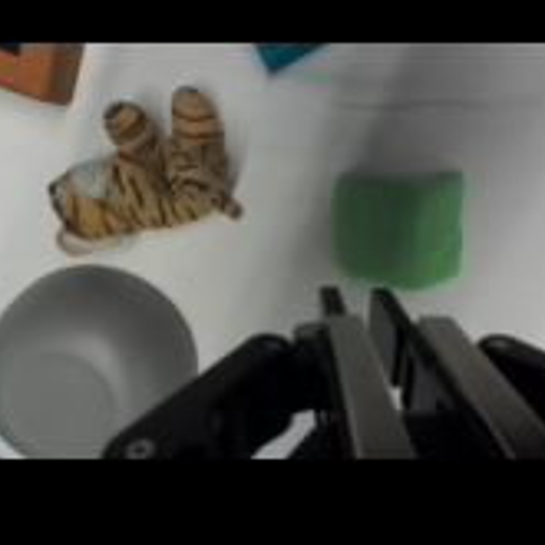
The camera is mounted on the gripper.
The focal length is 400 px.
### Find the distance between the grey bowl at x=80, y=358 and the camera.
295 mm

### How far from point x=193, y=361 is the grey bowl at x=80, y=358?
91 mm

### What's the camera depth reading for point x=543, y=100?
292 mm

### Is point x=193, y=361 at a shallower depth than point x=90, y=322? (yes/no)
no

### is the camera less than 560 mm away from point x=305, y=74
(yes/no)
yes

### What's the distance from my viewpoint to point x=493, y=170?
306 mm

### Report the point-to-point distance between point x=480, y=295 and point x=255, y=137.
227 mm

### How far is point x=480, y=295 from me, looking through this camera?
334 mm

